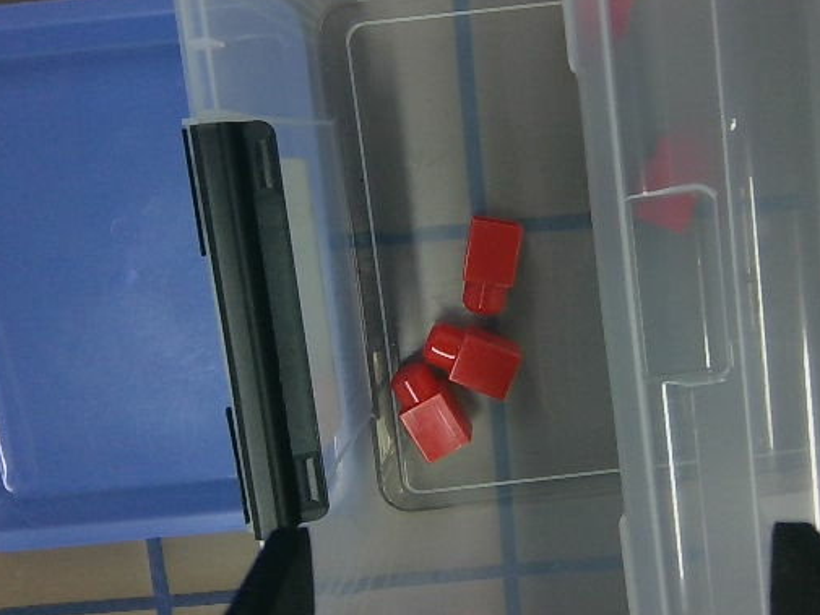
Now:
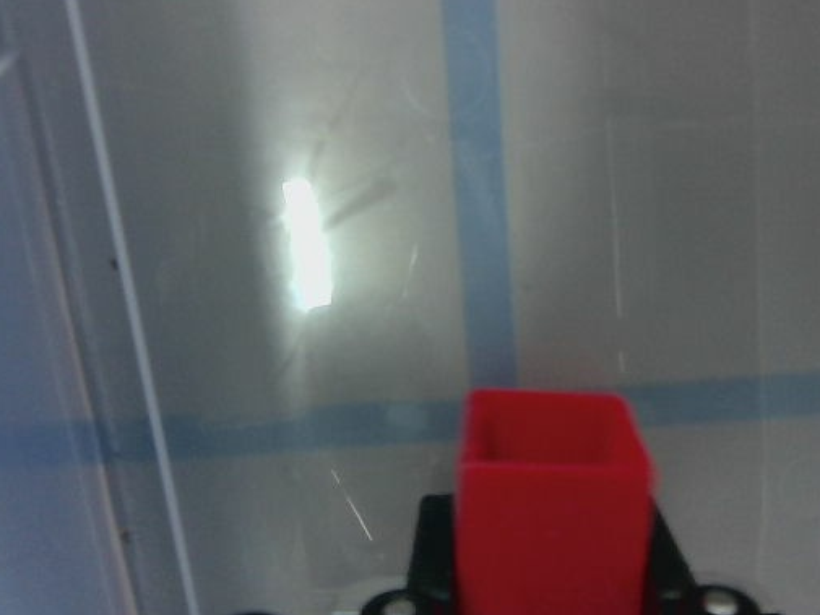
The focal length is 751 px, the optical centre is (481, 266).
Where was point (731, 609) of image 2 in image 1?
on the gripper
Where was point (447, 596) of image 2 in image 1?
on the gripper
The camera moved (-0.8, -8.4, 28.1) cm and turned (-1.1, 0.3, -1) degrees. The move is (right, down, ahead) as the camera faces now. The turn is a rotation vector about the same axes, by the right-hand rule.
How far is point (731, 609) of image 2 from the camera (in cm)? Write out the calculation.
Same point in image 1: it moves with the camera, so can't triangulate
Estimated depth ≈ 11.1 cm
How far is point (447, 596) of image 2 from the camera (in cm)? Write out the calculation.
Same point in image 1: it moves with the camera, so can't triangulate
Estimated depth ≈ 12.1 cm
